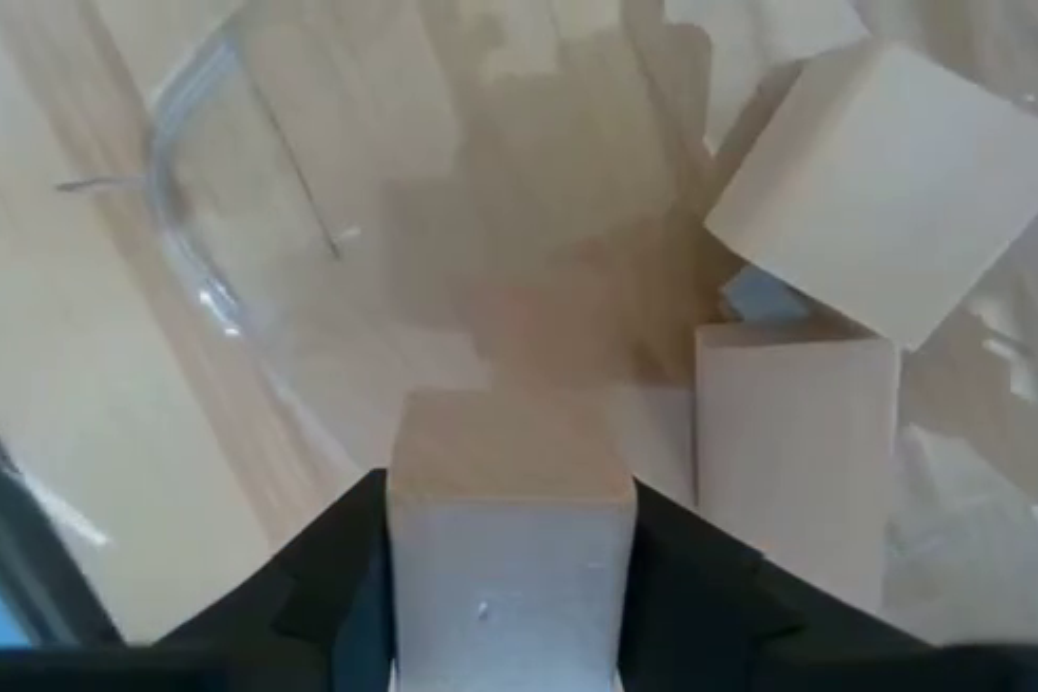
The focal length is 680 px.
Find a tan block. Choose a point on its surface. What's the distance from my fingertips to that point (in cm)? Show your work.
Where the fingertips would meet: at (499, 492), depth ≈ 10.9 cm
Tan block: at (513, 526), depth ≈ 7.7 cm
Ahead = object depth − fingertip depth = 7.7 − 10.9 = -3.2 cm
Right of the fingertips ≈ -0.2 cm
Down from the fingertips ≈ -0.2 cm
Distance = √(ahead² + right² + down²) = √((-3.2)² + (-0.2)² + (-0.2)²) = 3.2 cm
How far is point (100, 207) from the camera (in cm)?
15.0
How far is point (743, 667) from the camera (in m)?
0.060
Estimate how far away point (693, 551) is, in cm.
7.3
